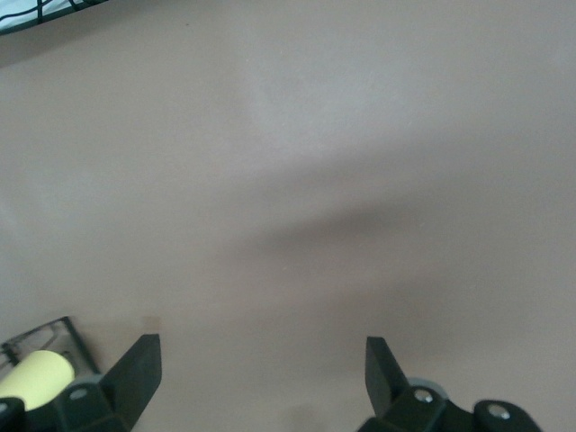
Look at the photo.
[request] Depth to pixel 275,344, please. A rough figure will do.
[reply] 55 cm
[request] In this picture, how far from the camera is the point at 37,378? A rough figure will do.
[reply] 47 cm
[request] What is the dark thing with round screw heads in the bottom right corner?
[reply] A black gripper finger
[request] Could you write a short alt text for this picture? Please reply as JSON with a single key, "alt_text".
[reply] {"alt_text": "Two black gripper fingers over a plain, pale surface, with a pale yellow rounded object at the lower left."}
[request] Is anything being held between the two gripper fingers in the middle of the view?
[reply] No, the space between the two fingers is empty.
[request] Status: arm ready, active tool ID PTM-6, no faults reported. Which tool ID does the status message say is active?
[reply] The active tool ID is PTM-6.
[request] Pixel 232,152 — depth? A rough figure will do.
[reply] 49 cm
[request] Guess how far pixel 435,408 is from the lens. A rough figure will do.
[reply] 10 cm
